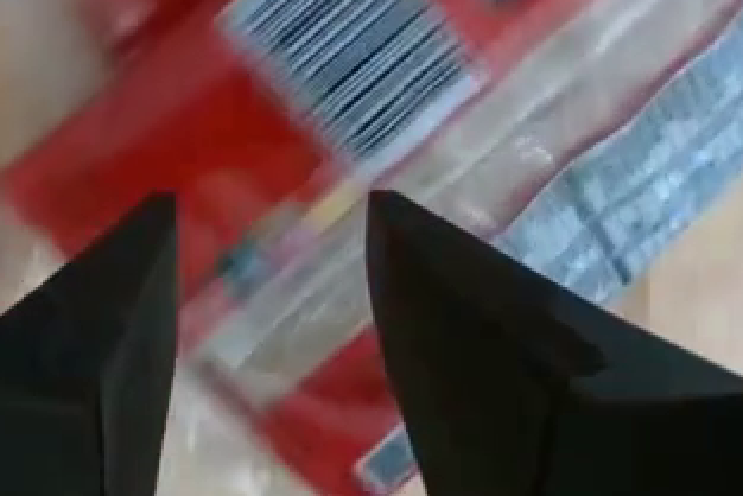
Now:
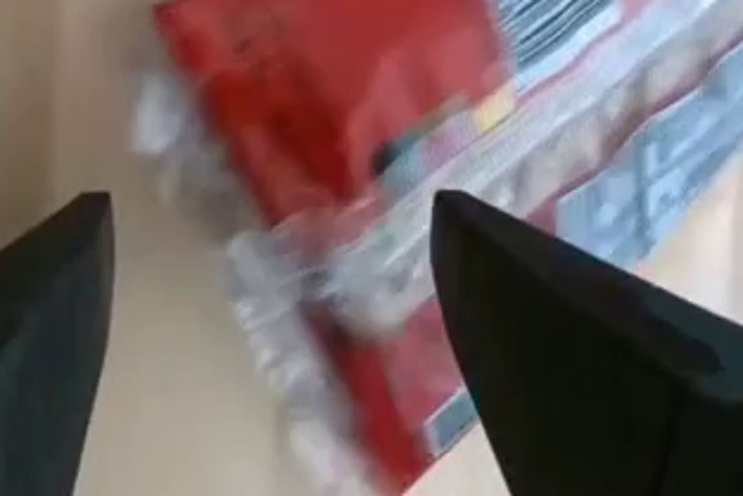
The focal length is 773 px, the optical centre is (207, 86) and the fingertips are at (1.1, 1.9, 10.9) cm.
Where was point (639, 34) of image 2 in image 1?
[510, 96]
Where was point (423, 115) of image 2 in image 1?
[253, 225]
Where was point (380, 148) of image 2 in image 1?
[217, 257]
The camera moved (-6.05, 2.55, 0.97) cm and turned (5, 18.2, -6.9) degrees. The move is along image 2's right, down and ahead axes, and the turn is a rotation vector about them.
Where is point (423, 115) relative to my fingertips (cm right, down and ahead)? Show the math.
In image 1: (253, 225)
Lens distortion: small
With the camera's turn undone = (253, 225) rotated by (-5, -18.2, 6.9) degrees = (-21, 292)
Shift in x = -21 - 423 = -444 px
Pixels from centre = -21 - 207 = -228 px
Depth = (focal length * move right - pixels from centre * move ahead) / shift = (773 * (-6.05) - (-228) * 0.97) / (-444) = (-4676.65 - (-221.16)) / (-444) = -4455.49 / (-444) = 10.0 cm
Right of the camera = (x - centre x) * depth / focal length = (423 - 207) * 10.0 / 773 = 2.8 cm
Down from the camera = (y - centre y) * depth / focal length = (115 - 86) * 10.0 / 773 = 0.4 cm
From the fingertips = (right, down, depth) - fingertips = (2.8, 0.4, 10.0) - (1.1, 1.9, 10.9) = (1.7, -1.5, -0.9) cm
Between the fingers? maybe
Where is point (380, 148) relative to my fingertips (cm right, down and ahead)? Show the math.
In image 1: (217, 257)
Lens distortion: small
With the camera's turn undone = (217, 257) rotated by (-5, -18.2, 6.9) degrees = (-66, 325)
Shift in x = -66 - 380 = -446 px
Pixels from centre = -66 - 207 = -273 px
Depth = (focal length * move right - pixels from centre * move ahead) / shift = (773 * (-6.05) - (-273) * 0.97) / (-446) = (-4676.65 - (-264.81)) / (-446) = -4411.84 / (-446) = 9.9 cm
Right of the camera = (x - centre x) * depth / focal length = (380 - 207) * 9.9 / 773 = 2.2 cm
Down from the camera = (y - centre y) * depth / focal length = (148 - 86) * 9.9 / 773 = 0.8 cm
From the fingertips = (right, down, depth) - fingertips = (2.2, 0.8, 9.9) - (1.1, 1.9, 10.9) = (1.1, -1.1, -1.0) cm
Between the fingers? maybe
